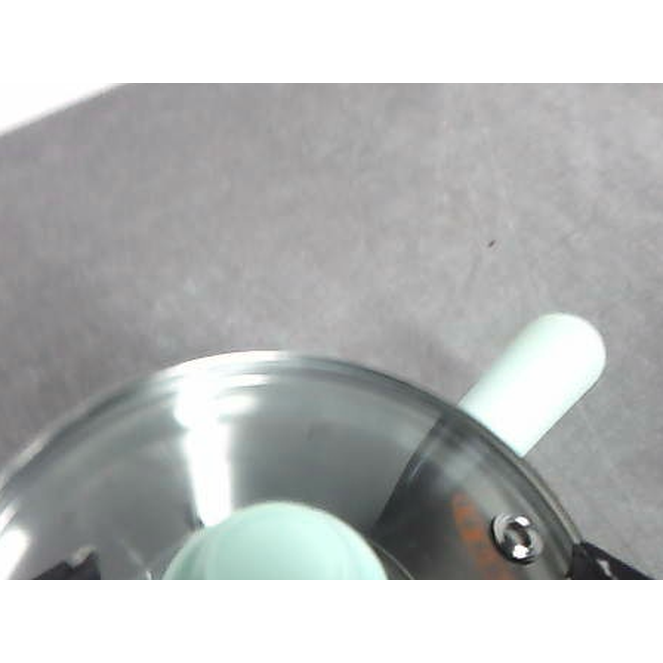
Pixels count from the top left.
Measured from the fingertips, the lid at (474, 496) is 6.8 centimetres away.
